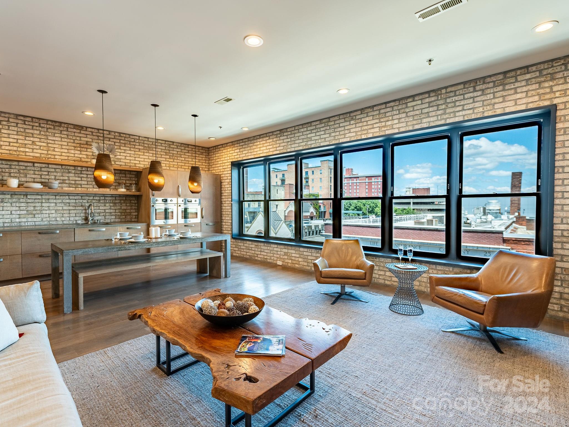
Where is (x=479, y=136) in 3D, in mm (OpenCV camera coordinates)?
(2691, -1065, 3972)

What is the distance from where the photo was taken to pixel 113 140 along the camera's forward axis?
21.1ft

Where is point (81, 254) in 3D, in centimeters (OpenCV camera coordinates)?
(-263, 53, 374)

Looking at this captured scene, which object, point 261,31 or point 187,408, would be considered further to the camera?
point 261,31

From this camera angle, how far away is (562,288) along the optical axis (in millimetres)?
3274

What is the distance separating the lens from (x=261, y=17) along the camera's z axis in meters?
2.56

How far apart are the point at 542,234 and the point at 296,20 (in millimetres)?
3695

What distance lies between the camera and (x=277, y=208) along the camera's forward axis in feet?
22.1

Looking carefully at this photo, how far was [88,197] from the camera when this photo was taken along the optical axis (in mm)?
6145

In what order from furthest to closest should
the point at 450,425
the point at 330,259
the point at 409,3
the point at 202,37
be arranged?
1. the point at 330,259
2. the point at 202,37
3. the point at 409,3
4. the point at 450,425

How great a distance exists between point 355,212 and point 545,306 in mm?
2997

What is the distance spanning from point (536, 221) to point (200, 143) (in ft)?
23.5

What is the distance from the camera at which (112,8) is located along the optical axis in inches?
95.0

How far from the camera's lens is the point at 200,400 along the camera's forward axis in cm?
194

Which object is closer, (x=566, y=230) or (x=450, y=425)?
(x=450, y=425)

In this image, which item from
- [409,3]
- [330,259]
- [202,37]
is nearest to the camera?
[409,3]

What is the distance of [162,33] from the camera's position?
109 inches

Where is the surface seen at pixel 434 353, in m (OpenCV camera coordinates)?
(1.32, 1.23, 2.53)

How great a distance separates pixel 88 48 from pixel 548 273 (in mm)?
5058

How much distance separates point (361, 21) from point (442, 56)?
1.28m

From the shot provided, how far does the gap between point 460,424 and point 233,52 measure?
3.70 meters

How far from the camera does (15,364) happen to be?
1.60m
